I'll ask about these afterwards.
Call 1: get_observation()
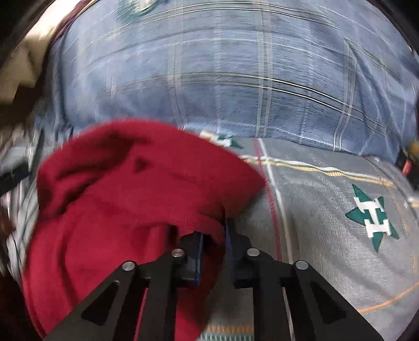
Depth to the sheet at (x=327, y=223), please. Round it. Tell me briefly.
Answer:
Looks like 13 cm.
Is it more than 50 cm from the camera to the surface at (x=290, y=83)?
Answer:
nope
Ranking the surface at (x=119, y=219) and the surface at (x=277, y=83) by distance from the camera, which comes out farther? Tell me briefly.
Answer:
The surface at (x=277, y=83) is the farther one.
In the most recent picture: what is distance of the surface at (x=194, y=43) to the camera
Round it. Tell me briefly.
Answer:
It's 20 cm away.
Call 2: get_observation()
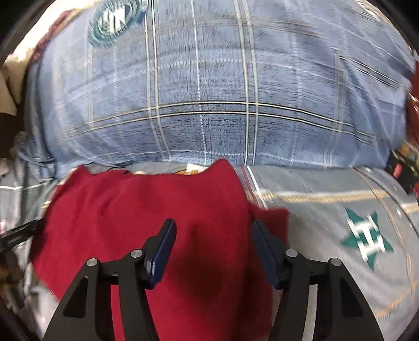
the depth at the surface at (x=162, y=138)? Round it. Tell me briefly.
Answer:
Depth: 27 cm.
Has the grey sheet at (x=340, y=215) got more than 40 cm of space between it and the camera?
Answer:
nope
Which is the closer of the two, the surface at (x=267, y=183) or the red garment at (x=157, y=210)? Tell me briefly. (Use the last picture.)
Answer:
It looks like the red garment at (x=157, y=210) is nearer.
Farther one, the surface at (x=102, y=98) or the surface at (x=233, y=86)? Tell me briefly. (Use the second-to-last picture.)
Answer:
My answer is the surface at (x=102, y=98).
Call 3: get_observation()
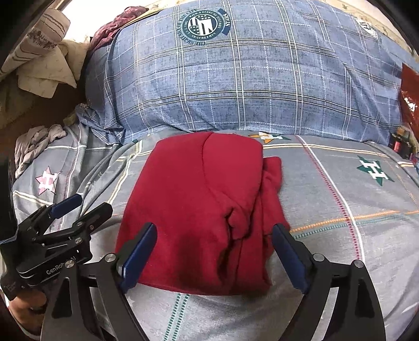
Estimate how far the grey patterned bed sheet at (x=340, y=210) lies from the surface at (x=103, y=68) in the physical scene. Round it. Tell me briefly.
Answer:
I get 76 cm.
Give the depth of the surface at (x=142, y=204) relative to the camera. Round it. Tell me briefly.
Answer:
It's roughly 19 cm from the lens.
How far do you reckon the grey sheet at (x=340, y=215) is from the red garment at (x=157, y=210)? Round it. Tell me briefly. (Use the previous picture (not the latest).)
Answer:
~23 cm
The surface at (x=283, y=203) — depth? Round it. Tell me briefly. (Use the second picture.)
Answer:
Estimated at 20 cm.
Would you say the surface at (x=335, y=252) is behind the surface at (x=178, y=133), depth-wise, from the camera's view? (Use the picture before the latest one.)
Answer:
nope
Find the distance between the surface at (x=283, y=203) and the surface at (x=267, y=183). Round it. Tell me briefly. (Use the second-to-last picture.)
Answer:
Around 4 cm.
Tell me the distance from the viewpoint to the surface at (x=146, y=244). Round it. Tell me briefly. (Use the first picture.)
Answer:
Roughly 12 cm.
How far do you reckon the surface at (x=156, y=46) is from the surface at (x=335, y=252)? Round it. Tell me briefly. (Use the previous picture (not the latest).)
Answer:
Roughly 39 cm.
